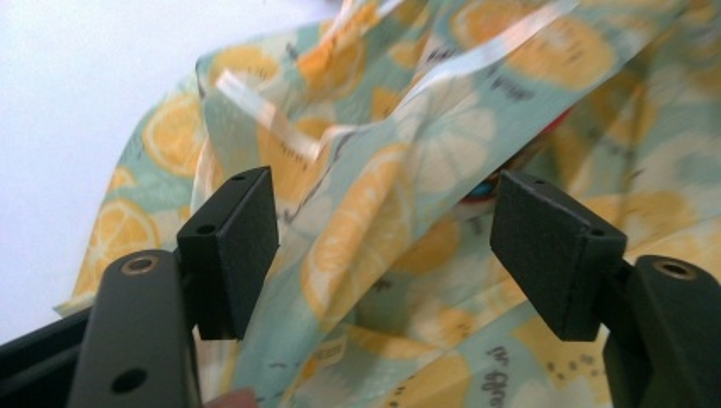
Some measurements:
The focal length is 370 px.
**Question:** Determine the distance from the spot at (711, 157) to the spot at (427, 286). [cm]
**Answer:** Estimated: 15 centimeters.

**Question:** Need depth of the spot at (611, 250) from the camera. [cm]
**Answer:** Close to 7 centimeters.

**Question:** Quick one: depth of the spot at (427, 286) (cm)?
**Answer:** Roughly 16 centimeters.

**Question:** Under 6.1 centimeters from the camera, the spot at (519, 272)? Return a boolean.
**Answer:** False

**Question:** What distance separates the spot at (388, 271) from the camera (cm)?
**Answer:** Its depth is about 16 centimeters.

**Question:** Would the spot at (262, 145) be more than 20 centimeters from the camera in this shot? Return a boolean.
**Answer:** False

